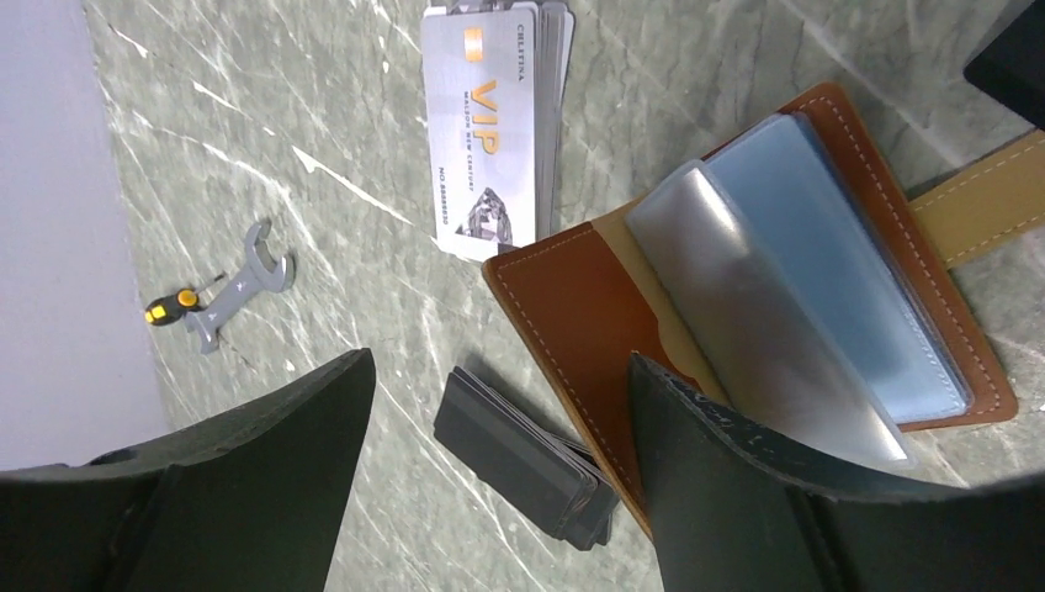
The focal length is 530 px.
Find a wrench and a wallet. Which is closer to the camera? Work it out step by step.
Wrench: pixel (266, 274), depth ≈ 36.9 cm
Wallet: pixel (539, 469), depth ≈ 26.2 cm
Compare the depths: 26.2 < 36.9
Closer: wallet
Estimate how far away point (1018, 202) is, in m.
0.13
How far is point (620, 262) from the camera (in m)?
0.16
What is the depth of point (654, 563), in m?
0.25
